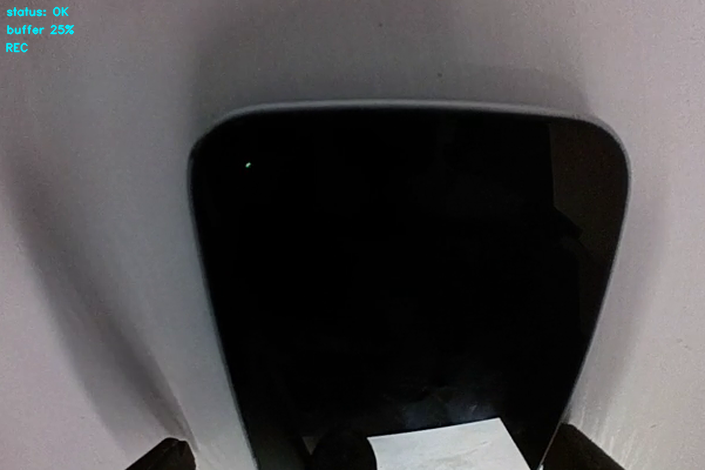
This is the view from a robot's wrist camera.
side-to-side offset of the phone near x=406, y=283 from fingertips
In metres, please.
Right 0.008 m.
